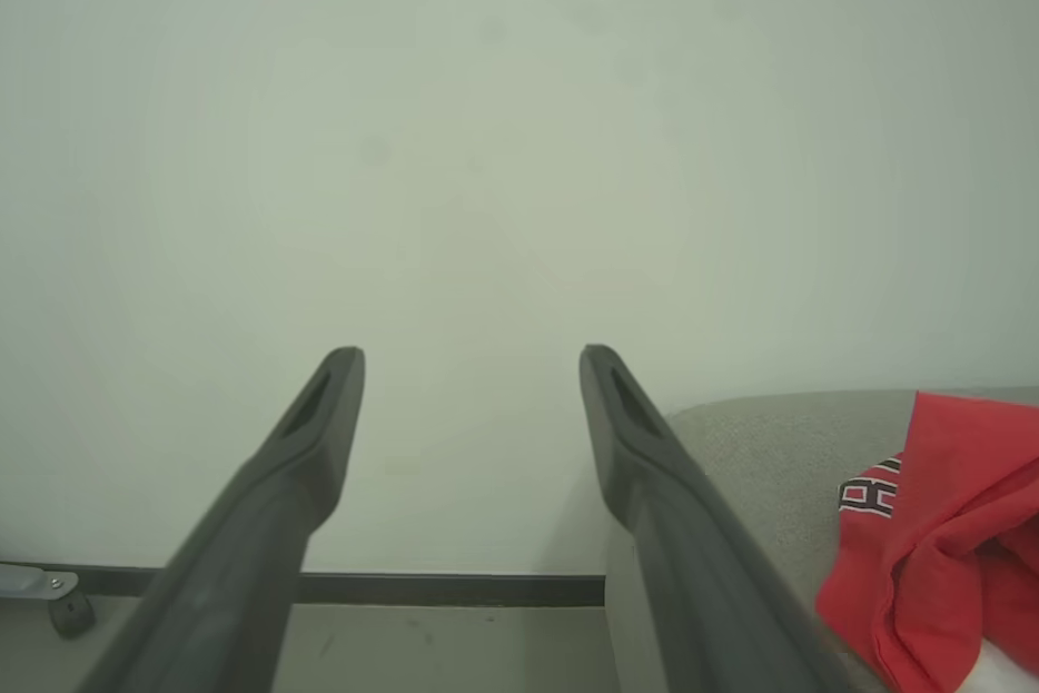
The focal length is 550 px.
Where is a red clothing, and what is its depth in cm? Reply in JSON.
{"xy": [1018, 546], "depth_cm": 21.5}
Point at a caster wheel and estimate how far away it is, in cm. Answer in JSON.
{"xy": [69, 610], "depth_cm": 65.9}
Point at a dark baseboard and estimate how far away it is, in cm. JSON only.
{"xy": [326, 587], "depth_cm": 69.5}
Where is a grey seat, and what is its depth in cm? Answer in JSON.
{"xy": [775, 446], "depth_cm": 40.4}
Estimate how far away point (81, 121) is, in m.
0.50
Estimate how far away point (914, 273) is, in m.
0.49
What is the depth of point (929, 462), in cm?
25.0
